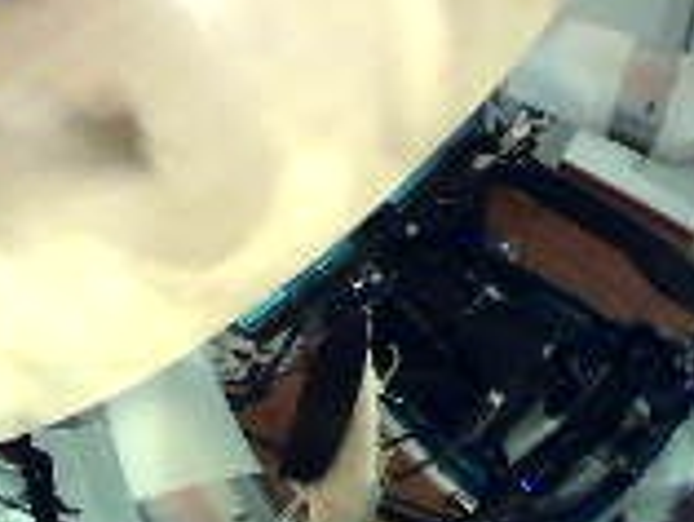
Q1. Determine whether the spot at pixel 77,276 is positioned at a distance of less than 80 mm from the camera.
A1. No.

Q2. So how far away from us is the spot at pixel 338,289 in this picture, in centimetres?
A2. ~37.1 cm.

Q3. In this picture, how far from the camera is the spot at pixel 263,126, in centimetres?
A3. ~12.1 cm.

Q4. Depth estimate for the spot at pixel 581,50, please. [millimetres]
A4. ~219 mm.

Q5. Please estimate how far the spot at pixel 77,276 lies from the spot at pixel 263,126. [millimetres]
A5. ~104 mm.

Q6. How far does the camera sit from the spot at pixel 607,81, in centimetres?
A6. ~21.3 cm.

